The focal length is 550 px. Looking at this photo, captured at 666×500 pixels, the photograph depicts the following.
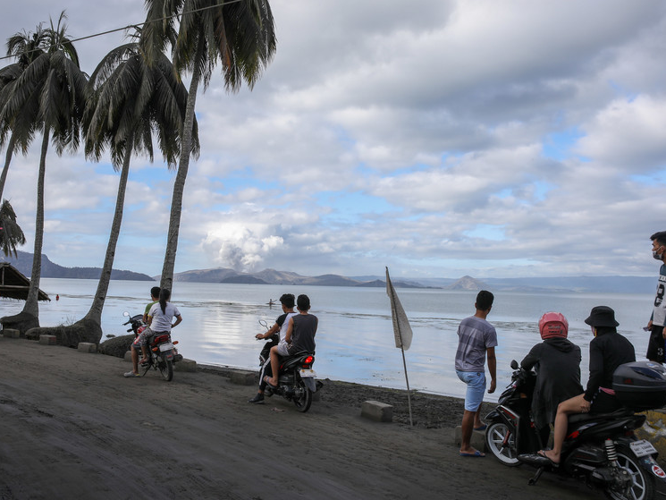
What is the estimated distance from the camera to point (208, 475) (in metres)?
4.83

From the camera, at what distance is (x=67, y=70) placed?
2086cm

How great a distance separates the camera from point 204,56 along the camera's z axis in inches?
633

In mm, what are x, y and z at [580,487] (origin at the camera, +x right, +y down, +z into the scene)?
(2314, 2218, 5282)

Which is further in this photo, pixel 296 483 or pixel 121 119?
pixel 121 119

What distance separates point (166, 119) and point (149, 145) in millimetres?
1949

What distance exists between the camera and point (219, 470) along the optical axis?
501cm

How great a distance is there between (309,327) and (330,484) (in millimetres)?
3663

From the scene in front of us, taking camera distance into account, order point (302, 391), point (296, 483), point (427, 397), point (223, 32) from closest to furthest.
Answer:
point (296, 483)
point (302, 391)
point (427, 397)
point (223, 32)

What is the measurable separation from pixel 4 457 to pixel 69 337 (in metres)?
13.2

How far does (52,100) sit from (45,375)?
14316 millimetres

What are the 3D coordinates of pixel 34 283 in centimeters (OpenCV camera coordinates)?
(-1206, 137, 2179)

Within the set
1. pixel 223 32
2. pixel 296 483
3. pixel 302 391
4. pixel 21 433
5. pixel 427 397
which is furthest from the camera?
pixel 223 32

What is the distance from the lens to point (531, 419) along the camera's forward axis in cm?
553

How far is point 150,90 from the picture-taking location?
1829 cm

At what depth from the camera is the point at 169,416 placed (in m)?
7.18

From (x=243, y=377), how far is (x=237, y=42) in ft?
32.7

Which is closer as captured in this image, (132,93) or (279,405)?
(279,405)

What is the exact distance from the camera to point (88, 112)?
20582mm

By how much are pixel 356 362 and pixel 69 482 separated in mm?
15634

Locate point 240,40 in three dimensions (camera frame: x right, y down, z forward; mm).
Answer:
(-2678, -6006, 15622)

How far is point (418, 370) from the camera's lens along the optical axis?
17595mm

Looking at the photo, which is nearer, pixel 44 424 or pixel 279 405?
pixel 44 424
